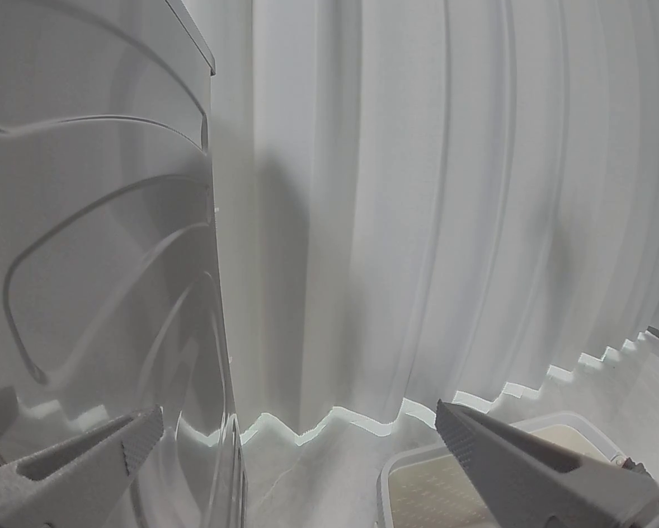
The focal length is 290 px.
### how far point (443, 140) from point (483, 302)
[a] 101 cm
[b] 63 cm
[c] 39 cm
c

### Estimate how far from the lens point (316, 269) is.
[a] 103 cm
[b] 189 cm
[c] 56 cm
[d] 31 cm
c

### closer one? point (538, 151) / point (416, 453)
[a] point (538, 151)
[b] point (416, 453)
b

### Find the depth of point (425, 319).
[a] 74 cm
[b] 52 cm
a

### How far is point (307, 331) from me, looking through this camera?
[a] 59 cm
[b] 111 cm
a

